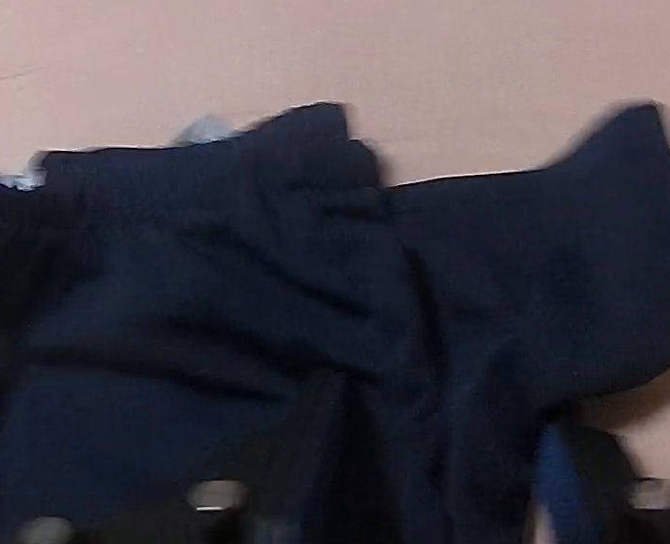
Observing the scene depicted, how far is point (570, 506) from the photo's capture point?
0.270 ft

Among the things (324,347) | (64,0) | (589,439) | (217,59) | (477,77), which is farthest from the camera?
(64,0)

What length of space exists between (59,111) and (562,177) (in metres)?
0.22

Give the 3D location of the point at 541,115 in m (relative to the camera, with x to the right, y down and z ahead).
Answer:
(0.057, -0.044, 0.154)

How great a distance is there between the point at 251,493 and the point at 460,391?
0.05 m

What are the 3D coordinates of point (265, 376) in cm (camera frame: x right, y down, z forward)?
(-1.7, 2.5, 13.9)

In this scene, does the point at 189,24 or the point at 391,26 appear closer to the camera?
the point at 391,26

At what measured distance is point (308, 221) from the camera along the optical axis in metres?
0.15

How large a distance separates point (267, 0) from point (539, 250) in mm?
162

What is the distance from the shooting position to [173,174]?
0.17 m

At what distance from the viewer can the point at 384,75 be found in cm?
18.0

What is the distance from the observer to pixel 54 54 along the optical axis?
27.6 cm

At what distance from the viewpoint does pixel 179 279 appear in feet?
0.49

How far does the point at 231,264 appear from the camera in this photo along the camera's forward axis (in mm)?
148

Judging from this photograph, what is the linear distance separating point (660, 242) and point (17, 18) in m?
0.39

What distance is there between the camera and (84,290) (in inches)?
6.43

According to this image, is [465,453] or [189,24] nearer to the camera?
[465,453]

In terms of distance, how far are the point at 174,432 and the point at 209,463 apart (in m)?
0.01

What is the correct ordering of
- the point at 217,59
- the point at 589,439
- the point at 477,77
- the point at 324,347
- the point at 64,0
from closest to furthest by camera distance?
the point at 589,439
the point at 324,347
the point at 477,77
the point at 217,59
the point at 64,0

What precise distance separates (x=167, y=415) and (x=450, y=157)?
0.10 m

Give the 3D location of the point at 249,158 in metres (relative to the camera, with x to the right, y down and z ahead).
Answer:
(-0.024, -0.030, 0.158)

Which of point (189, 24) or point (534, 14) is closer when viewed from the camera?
point (534, 14)

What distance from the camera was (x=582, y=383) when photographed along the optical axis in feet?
0.36
